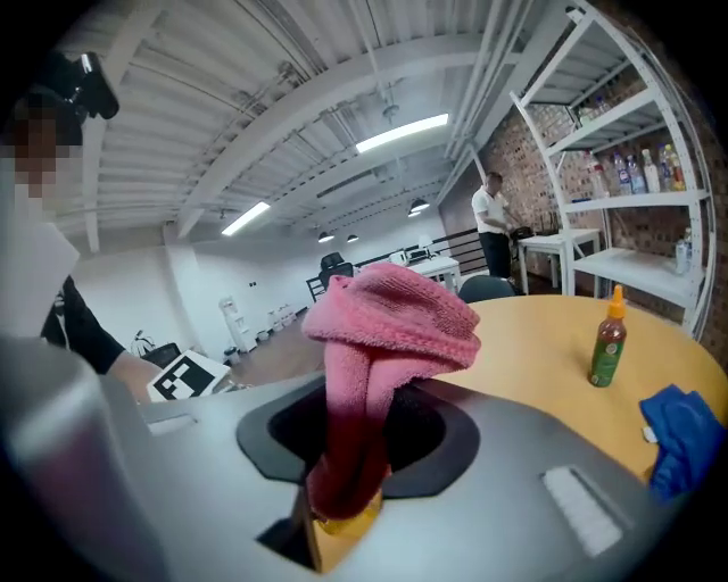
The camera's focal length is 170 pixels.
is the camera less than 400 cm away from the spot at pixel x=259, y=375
yes
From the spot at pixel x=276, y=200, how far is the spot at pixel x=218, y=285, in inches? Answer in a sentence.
The direct distance between the spot at pixel x=276, y=200 and the spot at pixel x=218, y=285 works out to 91 in.
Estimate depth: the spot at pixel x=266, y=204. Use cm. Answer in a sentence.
The depth of the spot at pixel x=266, y=204 is 237 cm.
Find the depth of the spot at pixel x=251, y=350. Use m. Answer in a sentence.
Along the camera's viewing axis, the spot at pixel x=251, y=350 is 3.25 m out.
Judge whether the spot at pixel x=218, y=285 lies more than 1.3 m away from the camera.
yes
